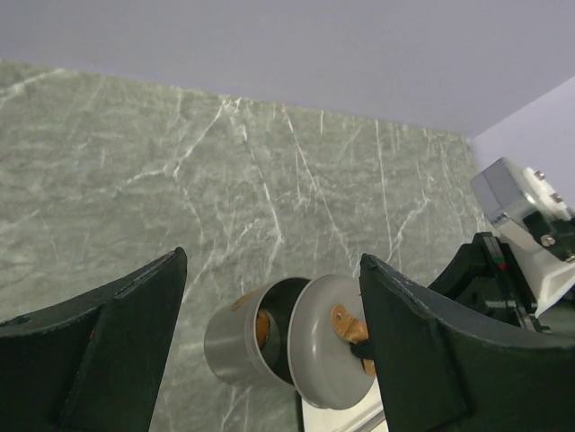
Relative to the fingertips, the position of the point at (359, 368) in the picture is lower.
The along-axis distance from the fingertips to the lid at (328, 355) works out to 6 mm.
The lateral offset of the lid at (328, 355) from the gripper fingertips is 37 mm right.
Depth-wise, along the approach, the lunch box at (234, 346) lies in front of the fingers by 42 mm.
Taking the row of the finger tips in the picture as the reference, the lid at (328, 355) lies below it.
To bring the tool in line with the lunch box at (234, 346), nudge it left.
